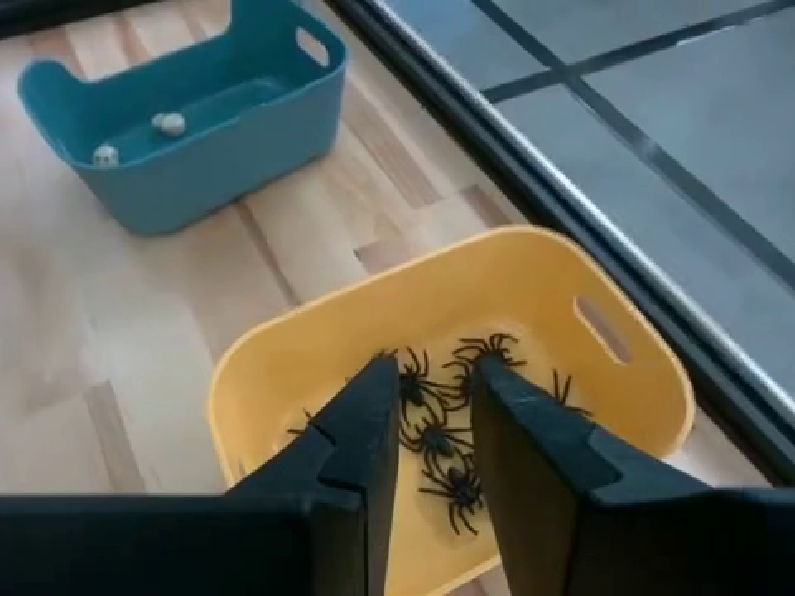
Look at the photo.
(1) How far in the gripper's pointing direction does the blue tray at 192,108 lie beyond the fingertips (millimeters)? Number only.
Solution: 259
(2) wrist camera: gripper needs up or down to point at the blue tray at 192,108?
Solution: up
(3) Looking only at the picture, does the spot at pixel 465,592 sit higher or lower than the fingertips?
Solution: lower
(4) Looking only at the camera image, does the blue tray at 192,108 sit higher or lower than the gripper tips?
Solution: higher
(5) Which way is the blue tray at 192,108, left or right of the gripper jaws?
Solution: left
